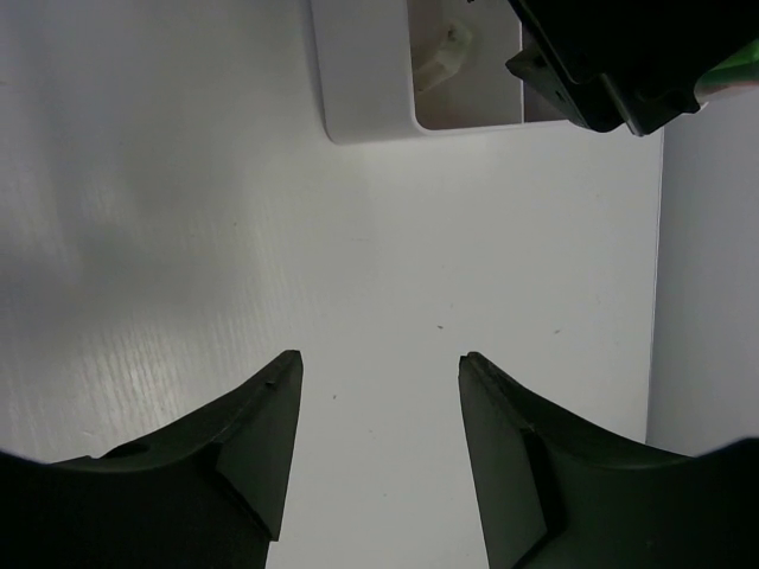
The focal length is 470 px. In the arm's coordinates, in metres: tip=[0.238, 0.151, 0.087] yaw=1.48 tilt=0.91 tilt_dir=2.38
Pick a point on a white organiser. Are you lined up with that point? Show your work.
White organiser: at (364, 36)
Spot straight below the gripper: (241, 301)
Gap right in the picture ≈ 0.046 m
Gap up in the picture ≈ 0.122 m
Picture right, in the arm's axes = (cos(yaw), sin(yaw)) = (cos(1.48), sin(1.48)) = (0.091, 0.996)
Picture up, in the arm's axes = (-sin(yaw), cos(yaw)) = (-0.996, 0.091)
Move = gap right · picture right + gap up · picture up = 0.046 · (0.091, 0.996) + 0.122 · (-0.996, 0.091) = (-0.117, 0.057) m
New position = tip + move = (0.238, 0.151) + (-0.117, 0.057) = (0.121, 0.208) m
Distance to move = √((-0.117)² + 0.057²) = 0.130 m
Lined up (within 0.02 m)? 0.130 ≥ 0.02, so no
